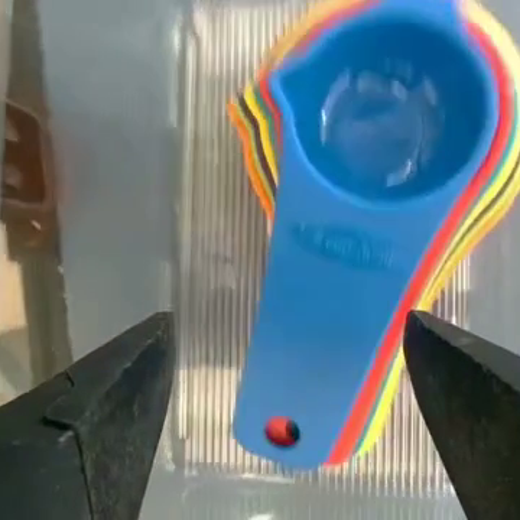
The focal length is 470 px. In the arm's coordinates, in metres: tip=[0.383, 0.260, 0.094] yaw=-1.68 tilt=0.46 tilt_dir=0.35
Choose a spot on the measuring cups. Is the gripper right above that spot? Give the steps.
Measuring cups: at (390, 117)
Where the gripper would land: (317, 332)
Error right in the image ≈ 0.021 m
Error up in the image ≈ 0.064 m
Image right, in the arm's axes = (cos(yaw), sin(yaw)) = (cos(-1.68), sin(-1.68)) = (-0.109, -0.994)
Image up, in the arm's axes = (-sin(yaw), cos(yaw)) = (0.994, -0.109)
Move = error right × image right + error up × image up = 0.021 × (-0.109, -0.994) + 0.064 × (0.994, -0.109) = (0.061, -0.028) m
New position = tip + move = (0.383, 0.260) + (0.061, -0.028) = (0.444, 0.232) m
Distance to move = √(0.061² + (-0.028)²) = 0.067 m
Lined up (within 0.02 m)? 0.067 ≥ 0.02, so no
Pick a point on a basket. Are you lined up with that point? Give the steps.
Basket: at (210, 172)
Where the gripper would land: (317, 332)
Error right in the image ≈ -0.050 m
Error up in the image ≈ 0.060 m
Image right, in the arm's axes = (cos(yaw), sin(yaw)) = (cos(-1.68), sin(-1.68)) = (-0.109, -0.994)
Image up, in the arm's axes = (-sin(yaw), cos(yaw)) = (0.994, -0.109)
Move = error right × image right + error up × image up = -0.050 × (-0.109, -0.994) + 0.060 × (0.994, -0.109) = (0.065, 0.043) m
New position = tip + move = (0.383, 0.260) + (0.065, 0.043) = (0.448, 0.303) m
Distance to move = √(0.065² + 0.043²) = 0.078 m
Lined up (within 0.02 m)? 0.078 ≥ 0.02, so no
